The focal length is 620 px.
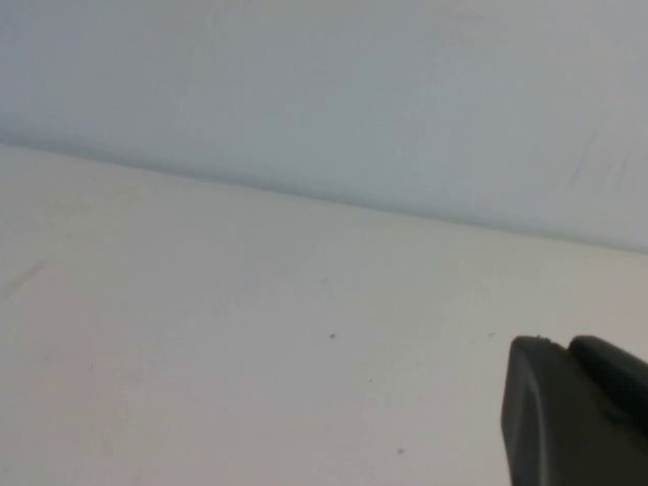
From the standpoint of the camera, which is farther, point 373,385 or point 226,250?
point 226,250

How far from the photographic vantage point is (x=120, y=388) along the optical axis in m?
0.336

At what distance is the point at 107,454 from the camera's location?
0.293m

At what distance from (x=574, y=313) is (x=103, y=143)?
1.546 ft

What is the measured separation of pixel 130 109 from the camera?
2.016 feet

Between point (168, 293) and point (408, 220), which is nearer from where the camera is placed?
point (168, 293)

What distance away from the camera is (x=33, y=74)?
1.986 ft

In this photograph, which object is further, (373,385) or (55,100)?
(55,100)

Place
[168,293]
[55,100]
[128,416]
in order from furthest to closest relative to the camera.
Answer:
[55,100], [168,293], [128,416]

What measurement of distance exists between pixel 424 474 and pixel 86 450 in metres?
0.163

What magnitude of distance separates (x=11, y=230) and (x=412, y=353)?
1.089 ft

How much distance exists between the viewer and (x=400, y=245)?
0.564m

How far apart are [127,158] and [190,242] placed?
171 millimetres

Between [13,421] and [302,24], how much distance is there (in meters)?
0.404

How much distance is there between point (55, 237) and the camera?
1.632ft

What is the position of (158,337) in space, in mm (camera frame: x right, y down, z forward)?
(-104, 59, 388)

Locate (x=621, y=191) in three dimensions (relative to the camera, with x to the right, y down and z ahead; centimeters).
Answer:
(28.6, -5.0, 59.7)

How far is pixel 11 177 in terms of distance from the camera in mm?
589

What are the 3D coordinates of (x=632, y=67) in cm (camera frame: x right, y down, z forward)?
(27.1, -15.5, 54.6)

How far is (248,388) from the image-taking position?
34.8cm

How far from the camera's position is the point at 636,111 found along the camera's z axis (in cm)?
56.3

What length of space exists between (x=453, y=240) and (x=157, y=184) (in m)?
0.300

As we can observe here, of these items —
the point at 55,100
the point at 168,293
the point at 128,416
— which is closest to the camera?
the point at 128,416
